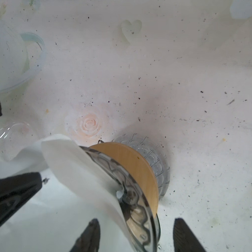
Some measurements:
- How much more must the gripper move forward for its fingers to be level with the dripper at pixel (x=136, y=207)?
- 1.3 centimeters.
